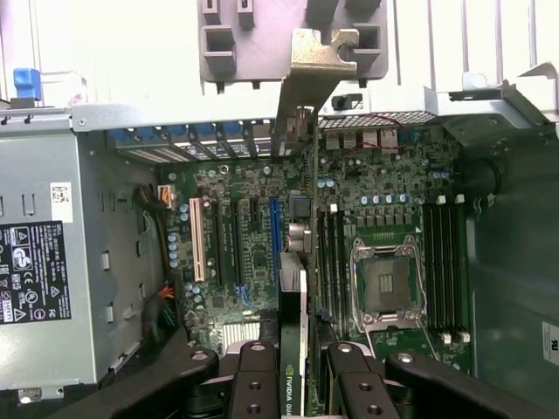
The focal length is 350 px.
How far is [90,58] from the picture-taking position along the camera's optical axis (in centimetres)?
37.9

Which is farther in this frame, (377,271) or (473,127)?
(377,271)

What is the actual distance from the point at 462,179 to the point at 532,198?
0.10 m

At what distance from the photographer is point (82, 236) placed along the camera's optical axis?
8.66 inches

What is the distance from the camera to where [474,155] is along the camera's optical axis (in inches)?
13.59

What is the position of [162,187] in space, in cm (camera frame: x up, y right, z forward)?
(2.6, -11.6, 34.2)

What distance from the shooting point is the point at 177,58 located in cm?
38.2

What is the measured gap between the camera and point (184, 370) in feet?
0.30

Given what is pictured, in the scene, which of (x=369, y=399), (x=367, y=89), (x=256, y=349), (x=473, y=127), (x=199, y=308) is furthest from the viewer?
(x=199, y=308)

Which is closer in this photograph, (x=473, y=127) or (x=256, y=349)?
(x=256, y=349)

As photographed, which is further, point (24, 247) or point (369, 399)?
point (24, 247)

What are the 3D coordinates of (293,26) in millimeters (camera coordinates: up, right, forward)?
(208, 17, 379)

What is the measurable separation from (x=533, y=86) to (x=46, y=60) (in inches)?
18.12

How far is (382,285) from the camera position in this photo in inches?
14.62

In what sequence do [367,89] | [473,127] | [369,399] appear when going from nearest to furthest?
[369,399]
[367,89]
[473,127]

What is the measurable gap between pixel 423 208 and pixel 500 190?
0.249 ft

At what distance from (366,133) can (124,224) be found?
239 millimetres

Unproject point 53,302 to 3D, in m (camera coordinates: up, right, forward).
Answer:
(-0.058, -0.146, 0.221)

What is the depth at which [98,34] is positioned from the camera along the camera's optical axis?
0.38 metres

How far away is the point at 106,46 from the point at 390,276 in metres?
0.40

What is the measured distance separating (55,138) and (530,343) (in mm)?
396

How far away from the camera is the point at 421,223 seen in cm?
37.2

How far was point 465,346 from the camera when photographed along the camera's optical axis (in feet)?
1.23
